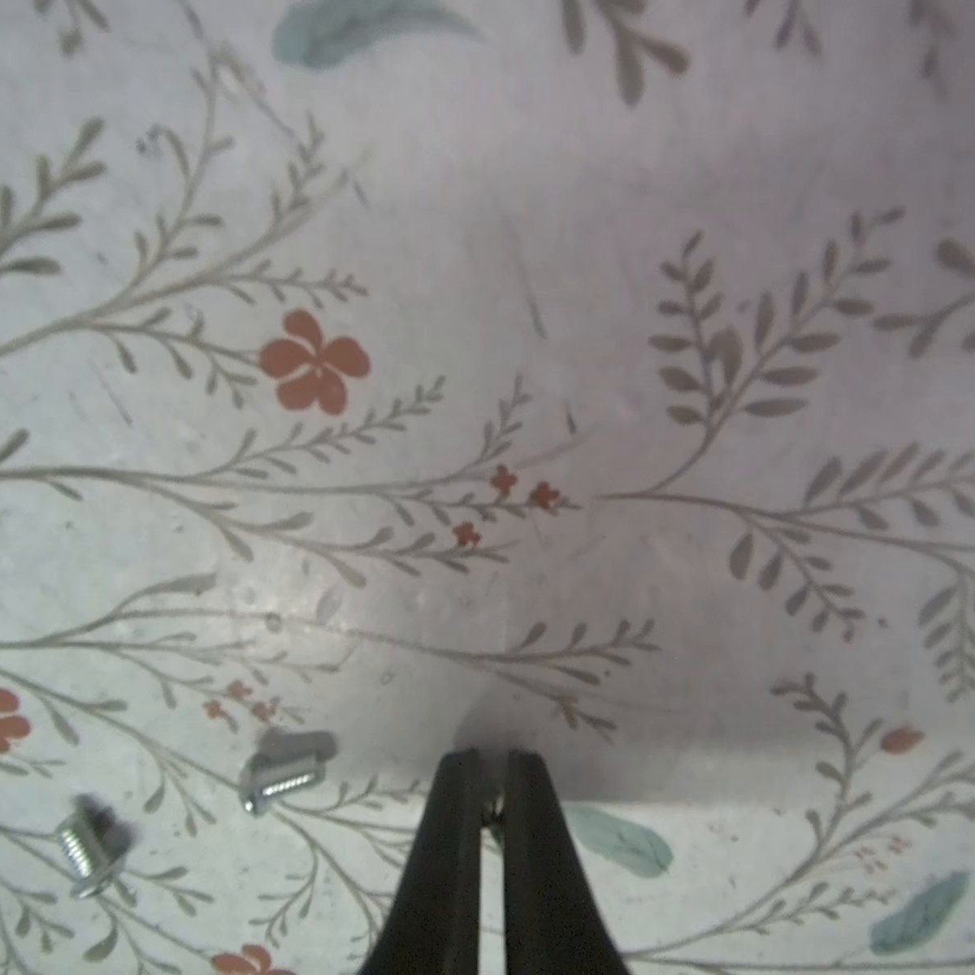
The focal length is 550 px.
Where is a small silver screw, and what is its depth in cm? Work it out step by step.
Position in the image: (88, 858)
Edge pixels: (58, 829), (106, 887)
Span in pixels = sqrt((106 - 58)**2 + (887 - 829)**2) = 75 px
Physical span ~ 1.4 cm
Depth = focal length * physical span / span in pixels = 550 * 1.4 / 75 = 10.3 cm
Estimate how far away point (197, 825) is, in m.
0.104
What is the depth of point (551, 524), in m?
0.083
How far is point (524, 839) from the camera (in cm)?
7.3
